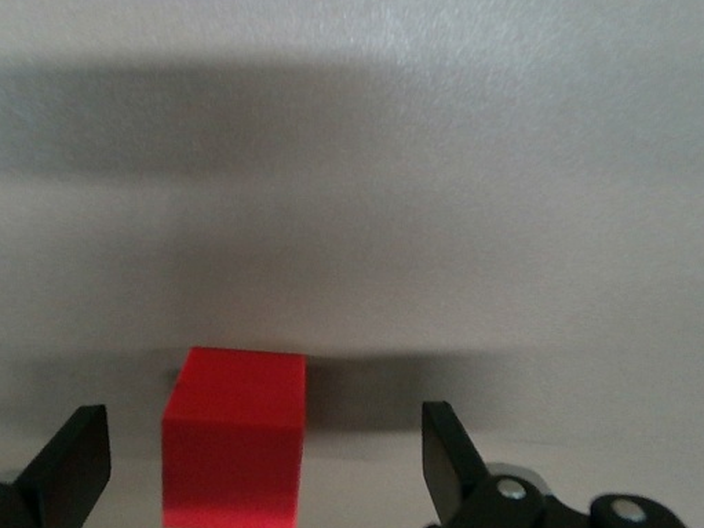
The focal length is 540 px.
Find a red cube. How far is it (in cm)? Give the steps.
Pixel: (234, 412)
Endpoints: (163, 436), (302, 446)
Size in pixels = √((302 - 163)² + (446 - 436)²) = 139 px
Actual size ≈ 3.5 cm
Depth = focal length × actual size / size in pixels = 540 × 3.5 / 139 = 13.6 cm
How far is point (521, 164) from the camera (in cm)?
14.5
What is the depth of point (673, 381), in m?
0.162
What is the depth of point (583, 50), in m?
0.137
